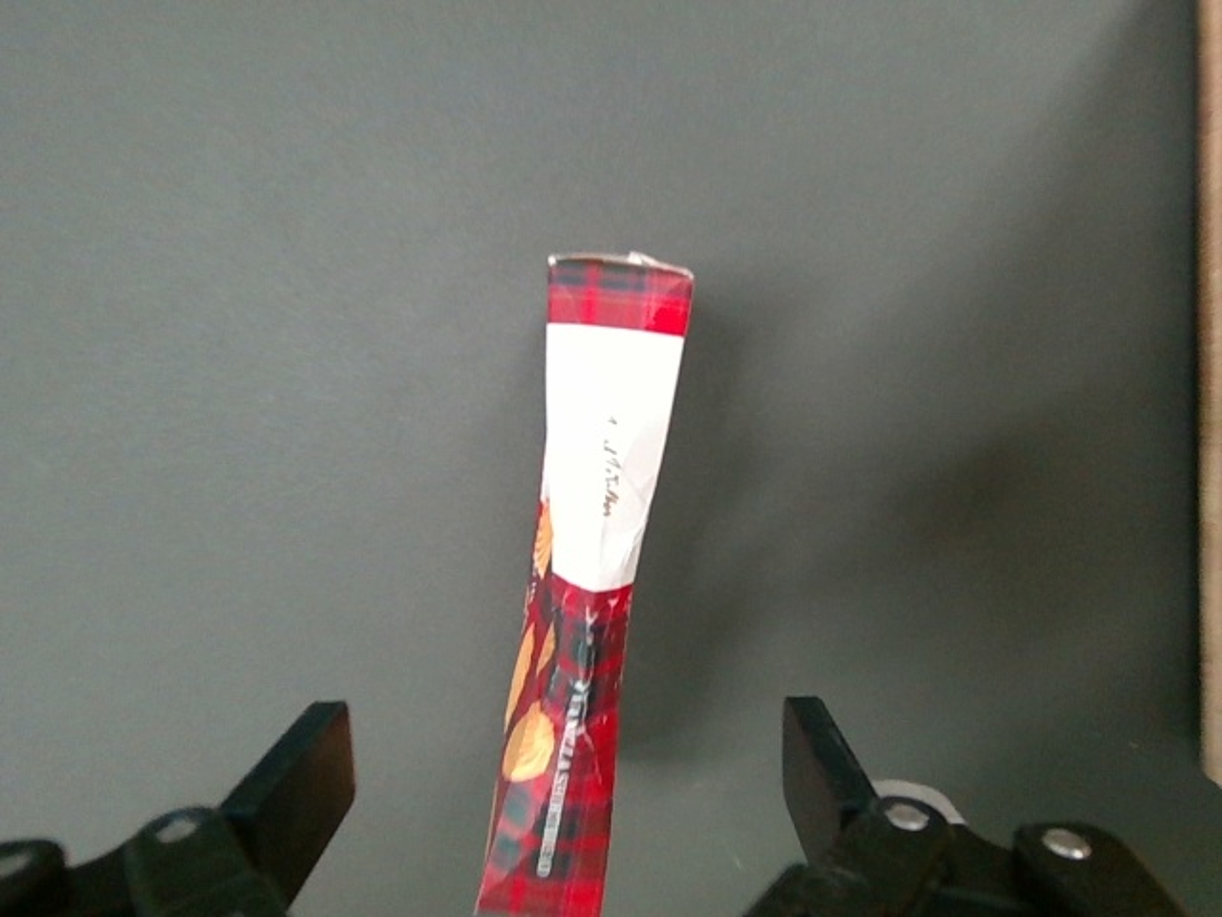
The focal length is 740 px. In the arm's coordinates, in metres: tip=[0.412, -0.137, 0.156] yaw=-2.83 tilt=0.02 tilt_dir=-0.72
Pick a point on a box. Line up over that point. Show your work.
Box: at (583, 652)
Spot straight below the gripper: (574, 629)
Offset right in the image ≈ 0.003 m
Offset up in the image ≈ -0.007 m
Image right, in the arm's axes = (cos(yaw), sin(yaw)) = (cos(-2.83), sin(-2.83)) = (-0.952, -0.307)
Image up, in the arm's axes = (-sin(yaw), cos(yaw)) = (0.307, -0.952)
Move = offset right × image right + offset up × image up = 0.003 × (-0.952, -0.307) + (-0.007) × (0.307, -0.952) = (-0.005, 0.006) m
Goal = tip + move = (0.412, -0.137) + (-0.005, 0.006) = (0.407, -0.131) m
Distance to move = √((-0.005)² + 0.006²) = 0.008 m
Already lined up (within 0.02 m)? 0.008 < 0.02, so yes
